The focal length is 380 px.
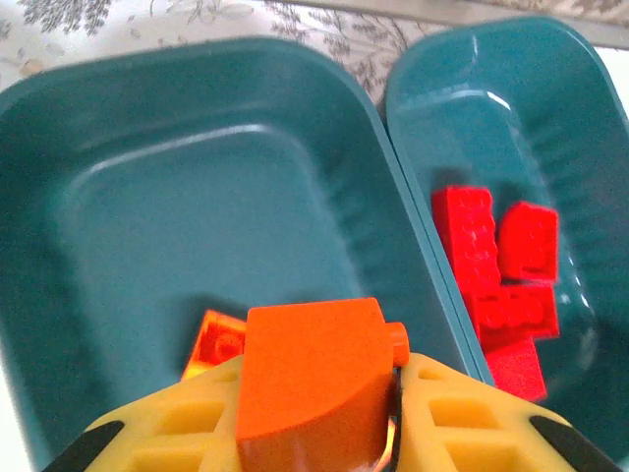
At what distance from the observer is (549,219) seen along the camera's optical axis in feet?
0.82

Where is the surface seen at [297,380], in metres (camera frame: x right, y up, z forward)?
(-0.004, -0.026, 0.070)

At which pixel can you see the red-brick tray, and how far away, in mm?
(511,88), 269 mm

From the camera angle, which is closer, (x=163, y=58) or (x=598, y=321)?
(x=163, y=58)

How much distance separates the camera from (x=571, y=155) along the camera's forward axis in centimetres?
26.3

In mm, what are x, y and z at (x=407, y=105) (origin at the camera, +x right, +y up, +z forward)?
(58, 84, 246)

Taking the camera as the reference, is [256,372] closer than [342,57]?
Yes

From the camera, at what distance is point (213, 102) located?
18.6 centimetres

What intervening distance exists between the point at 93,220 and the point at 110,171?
26 mm

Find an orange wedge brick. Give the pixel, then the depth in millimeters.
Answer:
(314,379), 70 millimeters

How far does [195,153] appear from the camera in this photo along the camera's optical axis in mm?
206

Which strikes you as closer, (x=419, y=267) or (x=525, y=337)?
(x=419, y=267)

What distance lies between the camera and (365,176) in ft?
0.63

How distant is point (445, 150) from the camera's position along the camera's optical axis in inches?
10.27

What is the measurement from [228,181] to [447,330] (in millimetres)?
136

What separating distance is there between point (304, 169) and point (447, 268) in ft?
0.33

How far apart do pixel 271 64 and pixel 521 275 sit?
0.19m

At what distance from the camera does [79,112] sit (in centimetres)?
15.2

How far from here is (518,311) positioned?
0.774 ft
